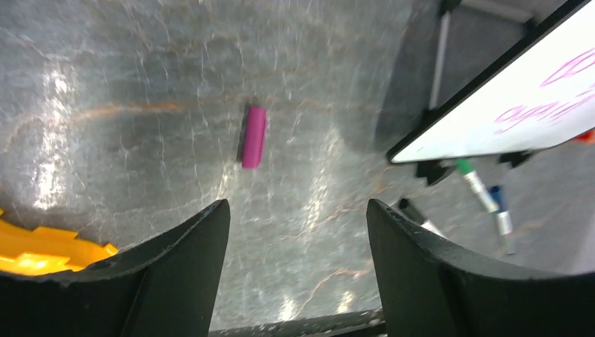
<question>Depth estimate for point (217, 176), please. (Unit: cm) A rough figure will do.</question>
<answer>21 cm or so.</answer>
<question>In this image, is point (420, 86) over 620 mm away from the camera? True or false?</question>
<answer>False.</answer>
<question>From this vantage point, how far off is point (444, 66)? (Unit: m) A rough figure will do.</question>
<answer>Maybe 0.29 m.</answer>
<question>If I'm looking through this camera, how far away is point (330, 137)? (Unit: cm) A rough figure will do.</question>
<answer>Somewhere near 25 cm.</answer>
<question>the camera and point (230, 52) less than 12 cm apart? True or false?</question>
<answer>False.</answer>
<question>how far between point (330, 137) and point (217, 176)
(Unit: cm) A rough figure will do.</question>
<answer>Close to 9 cm.</answer>
